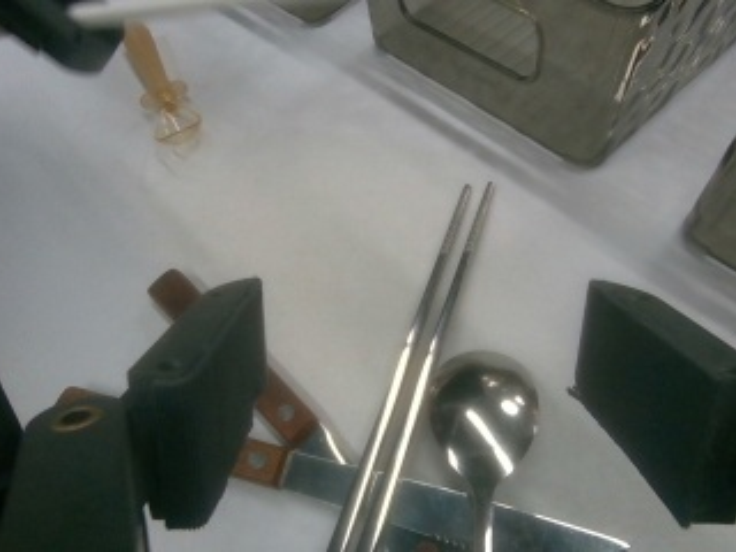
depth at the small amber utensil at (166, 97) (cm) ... 28.6
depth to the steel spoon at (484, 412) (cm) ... 16.6
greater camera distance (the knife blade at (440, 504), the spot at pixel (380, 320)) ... spot at pixel (380, 320)
